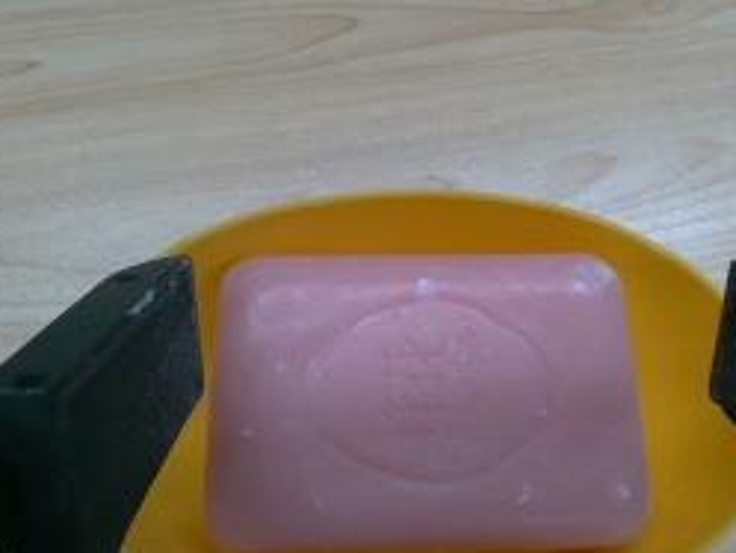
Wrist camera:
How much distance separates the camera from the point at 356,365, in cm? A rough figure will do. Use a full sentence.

Looking through the camera, the point at 356,365 is about 11cm away.

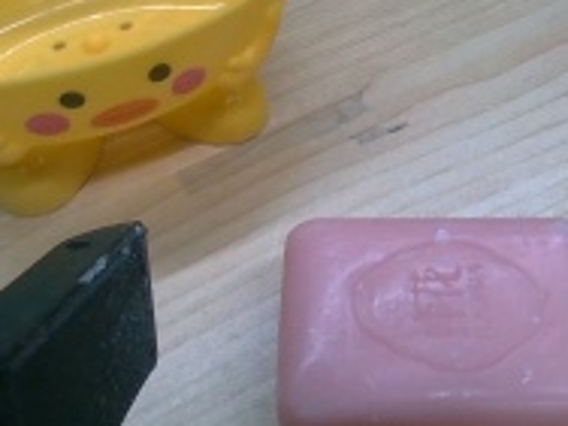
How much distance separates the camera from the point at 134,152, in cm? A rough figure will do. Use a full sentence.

Looking through the camera, the point at 134,152 is about 21cm away.

